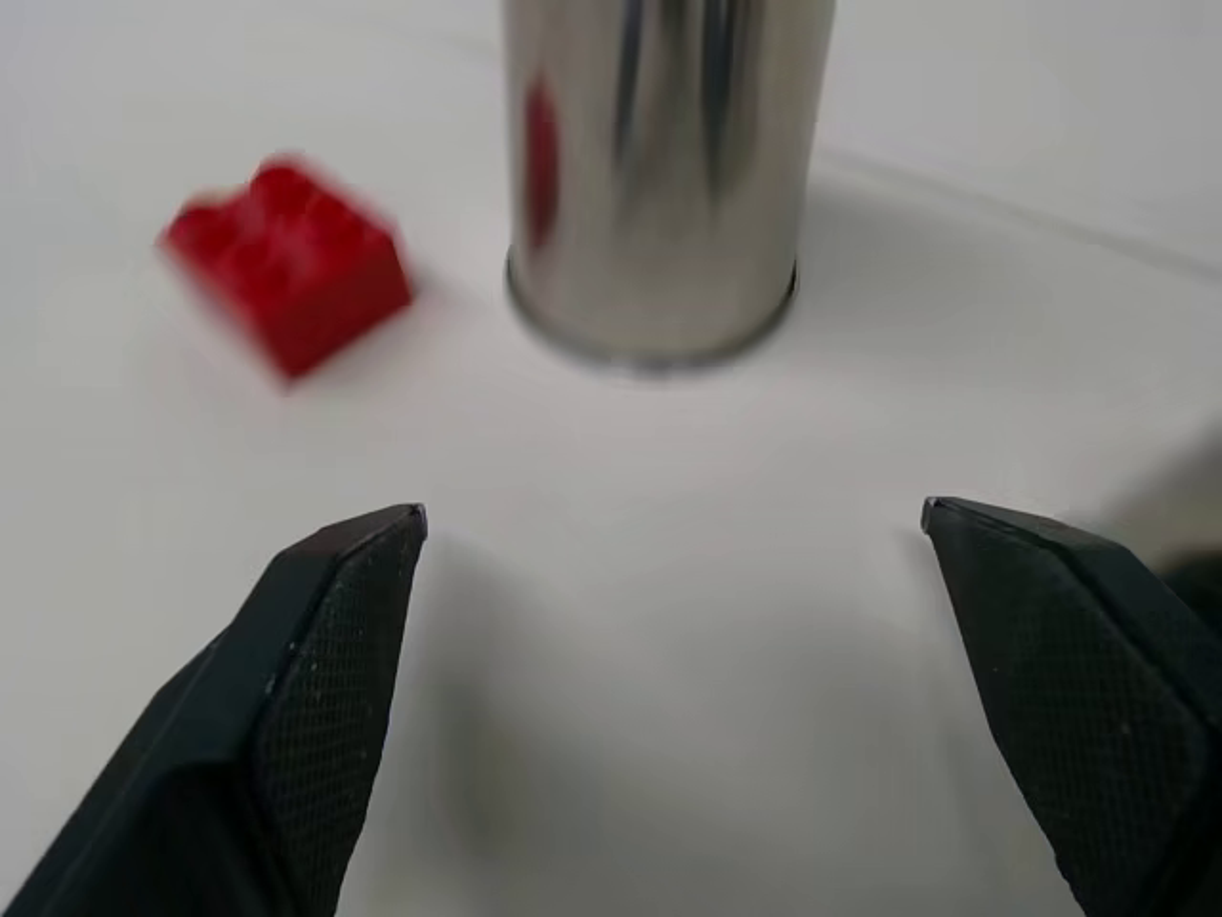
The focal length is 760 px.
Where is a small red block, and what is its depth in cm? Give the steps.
Position in the image: (289, 262)
Edge pixels: (234, 193), (363, 331)
Span in the image = √((363 - 234)² + (331 - 193)²) = 189 px
Actual span ≈ 3.7 cm
Distance = focal length · actual span / span in the image = 760 · 3.7 / 189 = 14.9 cm
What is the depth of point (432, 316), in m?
0.17
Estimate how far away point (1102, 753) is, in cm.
6.6
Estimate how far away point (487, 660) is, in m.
0.11
